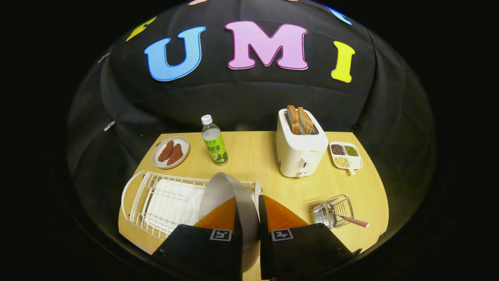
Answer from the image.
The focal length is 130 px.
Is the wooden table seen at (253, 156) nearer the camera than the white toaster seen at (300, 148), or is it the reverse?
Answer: The white toaster
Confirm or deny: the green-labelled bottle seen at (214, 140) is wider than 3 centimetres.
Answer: Yep
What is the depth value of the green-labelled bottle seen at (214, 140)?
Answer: 355 millimetres
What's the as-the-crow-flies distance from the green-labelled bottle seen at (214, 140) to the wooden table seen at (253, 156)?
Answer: 175 millimetres
